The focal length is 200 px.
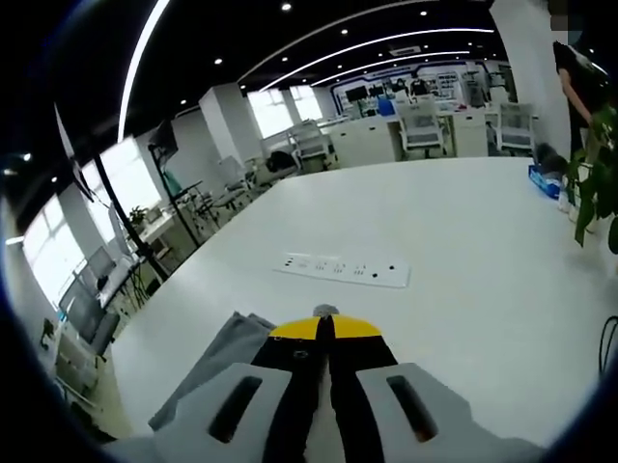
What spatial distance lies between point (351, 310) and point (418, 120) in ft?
8.466

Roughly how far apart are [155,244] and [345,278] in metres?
4.410

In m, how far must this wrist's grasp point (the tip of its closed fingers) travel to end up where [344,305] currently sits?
0.206

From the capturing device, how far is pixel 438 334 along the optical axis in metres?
0.213

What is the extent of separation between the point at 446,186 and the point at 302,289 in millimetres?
486

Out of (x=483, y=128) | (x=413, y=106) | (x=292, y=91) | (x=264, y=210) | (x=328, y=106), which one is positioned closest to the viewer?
(x=264, y=210)

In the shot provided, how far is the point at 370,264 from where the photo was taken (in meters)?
0.375

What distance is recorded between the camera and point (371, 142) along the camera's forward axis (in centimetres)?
244.5

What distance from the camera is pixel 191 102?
3.531 m

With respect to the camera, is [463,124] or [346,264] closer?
[346,264]

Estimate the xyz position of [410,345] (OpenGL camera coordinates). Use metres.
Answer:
(0.120, -0.159, -0.218)

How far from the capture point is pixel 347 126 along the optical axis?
8.334 feet

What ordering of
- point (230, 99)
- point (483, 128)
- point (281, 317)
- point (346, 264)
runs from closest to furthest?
point (281, 317) < point (346, 264) < point (483, 128) < point (230, 99)

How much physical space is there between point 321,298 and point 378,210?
0.953ft

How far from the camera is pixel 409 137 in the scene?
2184 millimetres

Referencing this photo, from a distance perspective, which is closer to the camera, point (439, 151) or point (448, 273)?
point (448, 273)

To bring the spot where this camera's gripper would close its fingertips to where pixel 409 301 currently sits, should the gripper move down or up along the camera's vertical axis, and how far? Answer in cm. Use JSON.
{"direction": "down", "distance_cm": 6.1}

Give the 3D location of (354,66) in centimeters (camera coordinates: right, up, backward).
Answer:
(112.4, 517.0, -508.8)

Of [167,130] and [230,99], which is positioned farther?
[230,99]

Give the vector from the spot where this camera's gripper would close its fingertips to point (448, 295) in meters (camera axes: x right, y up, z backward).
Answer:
(0.184, -0.052, -0.127)

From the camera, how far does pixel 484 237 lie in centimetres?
30.9

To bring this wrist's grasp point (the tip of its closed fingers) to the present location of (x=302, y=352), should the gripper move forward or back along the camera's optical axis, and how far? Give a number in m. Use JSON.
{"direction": "back", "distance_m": 0.049}

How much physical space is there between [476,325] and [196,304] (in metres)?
0.586

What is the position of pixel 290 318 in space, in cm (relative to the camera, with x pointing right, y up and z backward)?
(-5.1, -16.1, -32.5)

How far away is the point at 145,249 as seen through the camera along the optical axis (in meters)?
0.664

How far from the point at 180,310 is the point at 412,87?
6.289 metres

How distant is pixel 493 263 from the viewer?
0.835 feet
